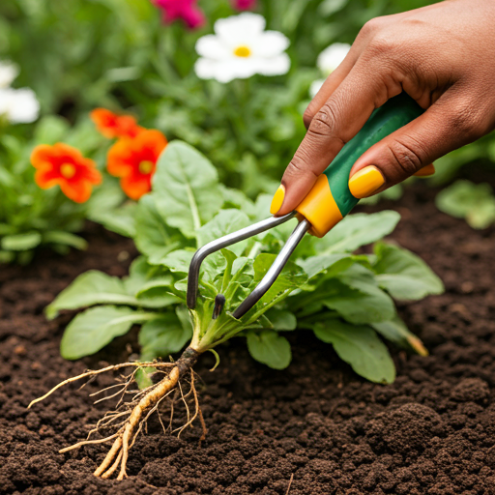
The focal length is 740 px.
Q: What is the depth value of the metal tool shaft at (222, 245)? Reply in plain English.
A: The depth of the metal tool shaft at (222, 245) is 36.6 cm.
Q: How far are pixel (491, 96) and the plant root at (139, 409) from each other? Reply in plain English.
A: The direct distance between pixel (491, 96) and the plant root at (139, 409) works out to 23.3 cm.
Q: I'd like the distance from the camera to pixel (51, 387). Reply in plain English.
A: From the lens, pixel (51, 387) is about 42.8 cm away.
Q: Please report the distance between the lens and the plant root. Reply in plain English.
A: The z-distance from the camera to the plant root is 37.4 cm.
